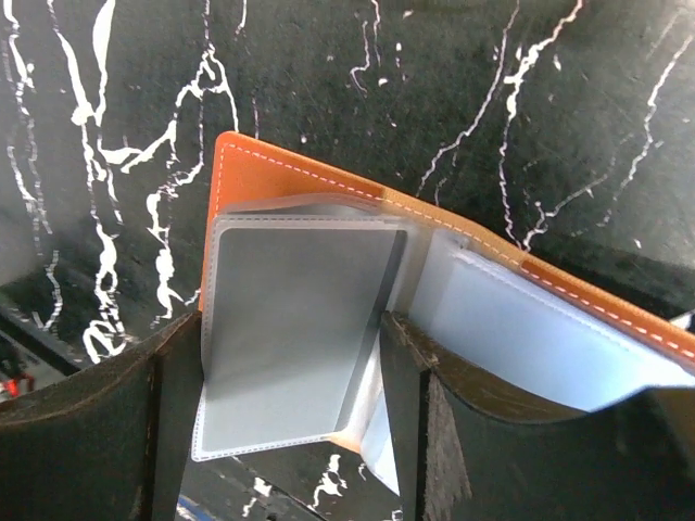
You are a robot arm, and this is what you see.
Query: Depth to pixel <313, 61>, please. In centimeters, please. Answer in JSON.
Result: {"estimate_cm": 13.0}
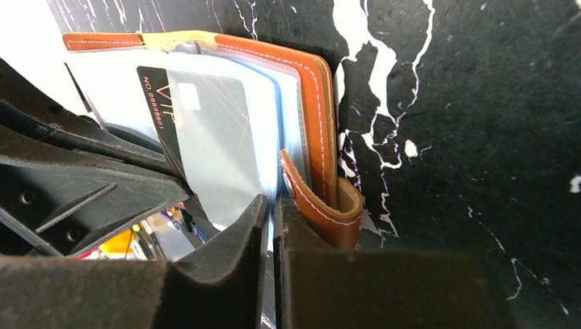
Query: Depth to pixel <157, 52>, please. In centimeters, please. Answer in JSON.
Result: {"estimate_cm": 14.0}
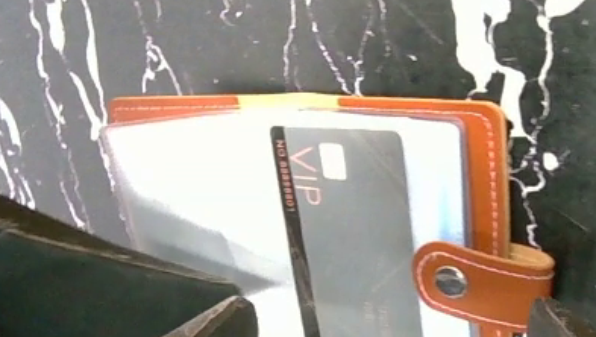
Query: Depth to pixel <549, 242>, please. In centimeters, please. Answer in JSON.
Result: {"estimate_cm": 17.5}
